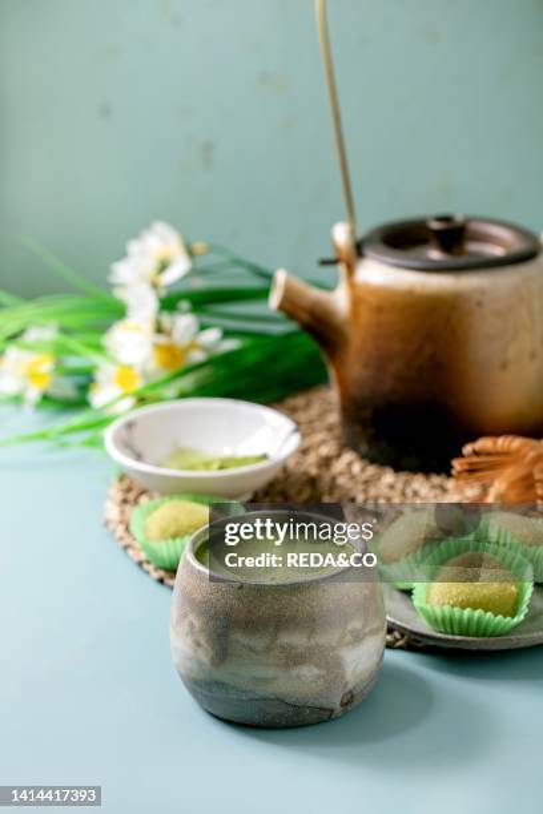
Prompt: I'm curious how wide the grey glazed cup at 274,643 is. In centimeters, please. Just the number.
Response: 9.0

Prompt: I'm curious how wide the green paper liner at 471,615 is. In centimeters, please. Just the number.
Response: 5.6

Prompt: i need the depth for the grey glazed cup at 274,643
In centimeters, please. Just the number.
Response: 78.5

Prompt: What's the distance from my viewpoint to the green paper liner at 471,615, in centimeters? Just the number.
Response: 84.7

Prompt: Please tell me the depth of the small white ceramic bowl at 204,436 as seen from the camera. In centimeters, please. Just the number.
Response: 109.7

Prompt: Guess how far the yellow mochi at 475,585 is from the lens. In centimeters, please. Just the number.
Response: 85.7

